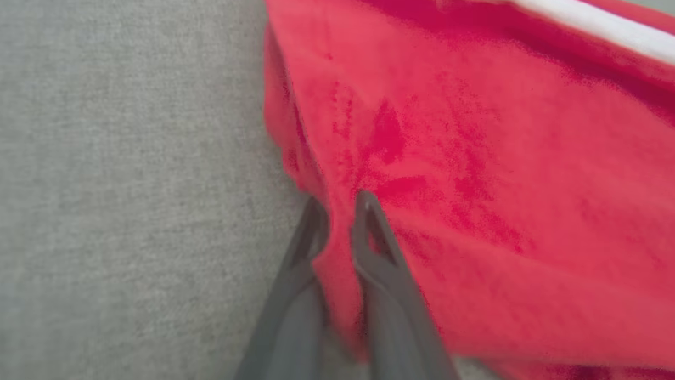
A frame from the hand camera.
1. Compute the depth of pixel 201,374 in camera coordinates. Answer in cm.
8.6 cm
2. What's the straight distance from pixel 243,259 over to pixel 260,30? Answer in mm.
85 mm
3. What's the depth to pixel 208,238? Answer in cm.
10.1 cm
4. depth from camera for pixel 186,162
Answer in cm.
11.0 cm
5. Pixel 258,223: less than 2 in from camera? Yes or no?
No
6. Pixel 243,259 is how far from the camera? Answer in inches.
4.0 in
